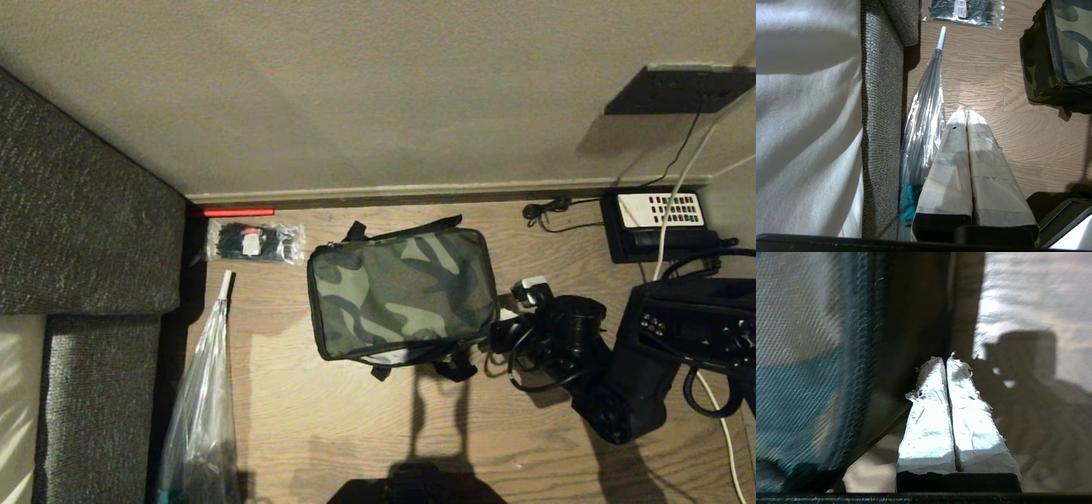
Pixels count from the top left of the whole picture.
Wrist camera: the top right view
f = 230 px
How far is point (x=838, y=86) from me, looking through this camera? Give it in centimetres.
23.5 cm
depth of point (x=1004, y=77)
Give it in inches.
24.1 in
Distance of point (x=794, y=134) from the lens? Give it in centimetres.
17.1 cm
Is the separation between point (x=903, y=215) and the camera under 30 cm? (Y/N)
N
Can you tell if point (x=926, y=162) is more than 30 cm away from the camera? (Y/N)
Y
